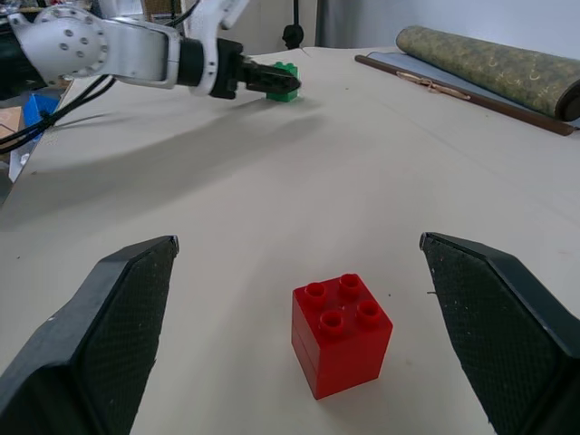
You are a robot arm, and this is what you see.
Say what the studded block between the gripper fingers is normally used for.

Building things in play

What's the spatial distance between the surface at 446,129 and the red cube at pixel 342,334?

around 33.7 centimetres

In terms of distance to the camera, which is greater: the red cube at pixel 342,334 or the surface at 280,96?

the surface at 280,96

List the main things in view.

A red toy brick, a green block, a white and black robot arm, two black gripper fingers, a rolled-up patterned mat and a brown bar on a pale table.

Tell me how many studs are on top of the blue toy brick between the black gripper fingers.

The brick is red, not blue; it has four studs.

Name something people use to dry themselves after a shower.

A towel

How much distance separates the camera from the surface at 446,129?

around 39.8 centimetres

